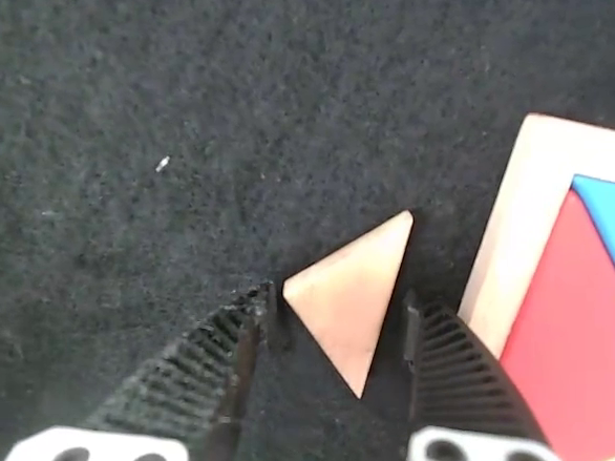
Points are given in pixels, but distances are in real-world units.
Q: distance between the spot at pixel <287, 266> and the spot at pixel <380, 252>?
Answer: The vector from the spot at pixel <287, 266> to the spot at pixel <380, 252> has a length of 2.4 cm.
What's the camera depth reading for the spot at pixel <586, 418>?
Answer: The spot at pixel <586, 418> sits 12.3 cm from the camera.
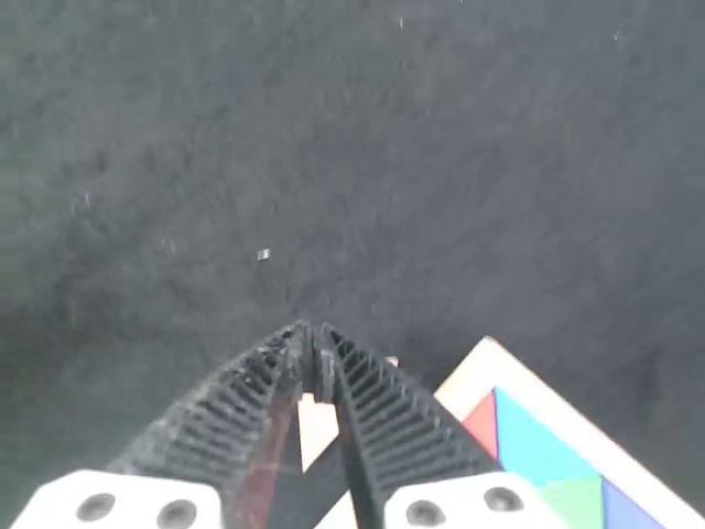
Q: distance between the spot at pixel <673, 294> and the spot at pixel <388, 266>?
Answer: The vector from the spot at pixel <673, 294> to the spot at pixel <388, 266> has a length of 10.4 cm.
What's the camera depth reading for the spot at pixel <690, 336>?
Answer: The spot at pixel <690, 336> sits 18.3 cm from the camera.
